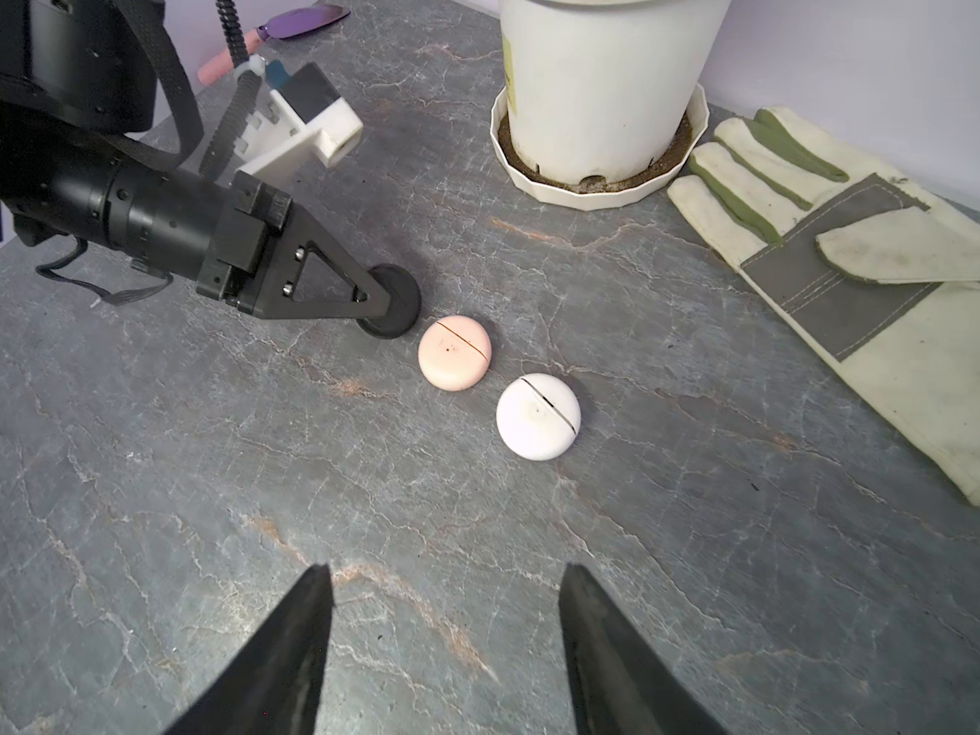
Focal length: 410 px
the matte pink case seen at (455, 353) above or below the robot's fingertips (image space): above
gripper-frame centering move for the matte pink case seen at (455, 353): right: 10 mm and down: 34 mm
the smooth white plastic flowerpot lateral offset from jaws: right: 98 mm
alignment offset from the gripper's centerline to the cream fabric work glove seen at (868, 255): right: 266 mm and up: 23 mm
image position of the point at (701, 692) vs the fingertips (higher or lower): lower
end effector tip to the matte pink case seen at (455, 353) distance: 183 mm
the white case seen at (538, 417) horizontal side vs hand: right
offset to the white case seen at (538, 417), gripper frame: right: 58 mm, down: 54 mm and forward: 141 mm
